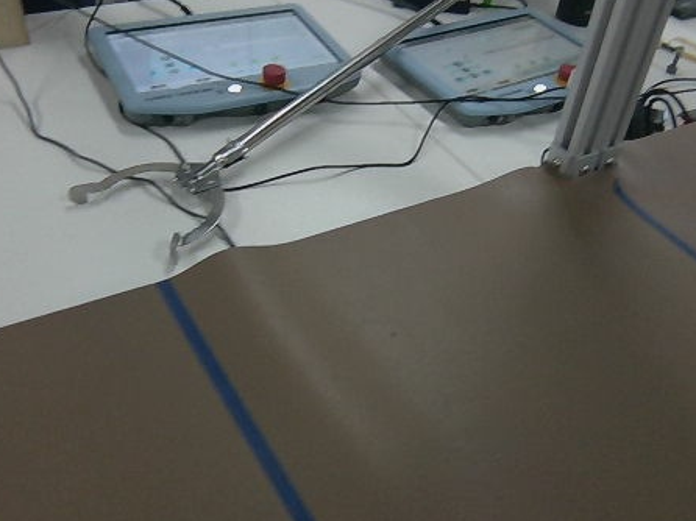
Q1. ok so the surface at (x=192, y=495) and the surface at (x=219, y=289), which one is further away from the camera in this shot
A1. The surface at (x=219, y=289).

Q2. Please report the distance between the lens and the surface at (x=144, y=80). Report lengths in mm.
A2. Roughly 866 mm.

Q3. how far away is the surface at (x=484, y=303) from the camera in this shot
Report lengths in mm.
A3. Roughly 524 mm.

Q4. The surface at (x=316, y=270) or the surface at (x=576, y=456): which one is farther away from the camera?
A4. The surface at (x=316, y=270).

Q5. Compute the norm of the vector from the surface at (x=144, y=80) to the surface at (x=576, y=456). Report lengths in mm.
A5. Roughly 663 mm.

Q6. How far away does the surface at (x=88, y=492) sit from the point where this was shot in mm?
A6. Roughly 392 mm.

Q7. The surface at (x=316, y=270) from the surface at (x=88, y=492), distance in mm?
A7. Roughly 216 mm.

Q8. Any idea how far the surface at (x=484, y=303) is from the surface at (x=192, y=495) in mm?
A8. Roughly 244 mm.

